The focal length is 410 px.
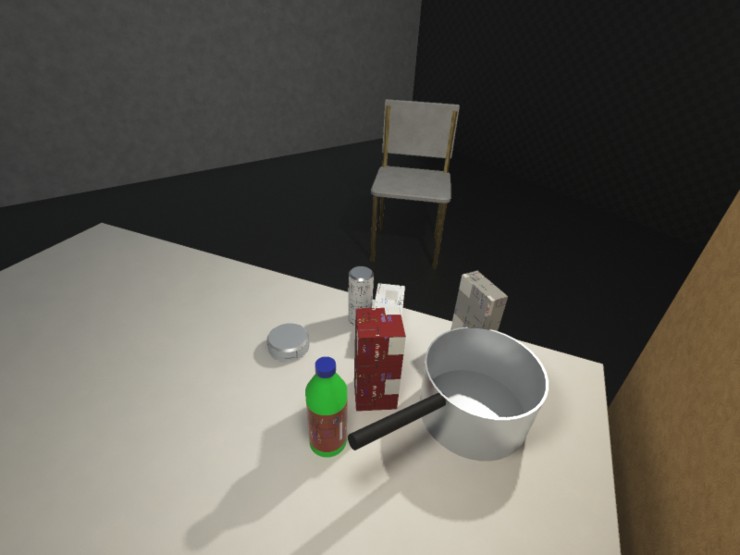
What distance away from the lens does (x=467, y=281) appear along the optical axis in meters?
0.786

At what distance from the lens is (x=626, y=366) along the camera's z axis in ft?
6.069

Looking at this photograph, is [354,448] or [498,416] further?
[498,416]

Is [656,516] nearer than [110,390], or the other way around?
[656,516]

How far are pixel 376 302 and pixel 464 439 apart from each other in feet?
1.096

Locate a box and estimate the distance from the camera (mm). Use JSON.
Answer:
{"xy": [378, 358], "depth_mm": 655}

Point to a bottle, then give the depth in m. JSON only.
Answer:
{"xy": [326, 409], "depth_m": 0.585}

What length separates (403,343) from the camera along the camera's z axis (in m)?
0.640

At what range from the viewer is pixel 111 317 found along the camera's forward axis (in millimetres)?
906

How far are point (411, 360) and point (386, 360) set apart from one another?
0.625 feet

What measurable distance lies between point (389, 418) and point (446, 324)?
1.331 ft

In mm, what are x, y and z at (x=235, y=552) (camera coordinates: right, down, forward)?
(-180, 368, 542)

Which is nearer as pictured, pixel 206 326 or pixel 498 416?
pixel 498 416

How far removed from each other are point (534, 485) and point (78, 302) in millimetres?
1023

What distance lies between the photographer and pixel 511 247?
2690 millimetres

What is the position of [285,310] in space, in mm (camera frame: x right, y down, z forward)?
(-198, 77, 950)

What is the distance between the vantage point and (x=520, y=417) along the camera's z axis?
23.53 inches

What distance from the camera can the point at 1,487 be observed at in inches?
23.54

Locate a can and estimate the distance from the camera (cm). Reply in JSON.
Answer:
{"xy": [360, 290], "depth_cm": 84.9}

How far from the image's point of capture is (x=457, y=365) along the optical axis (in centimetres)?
80.6

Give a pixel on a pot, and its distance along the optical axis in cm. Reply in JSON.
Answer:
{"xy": [476, 386], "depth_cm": 78.3}
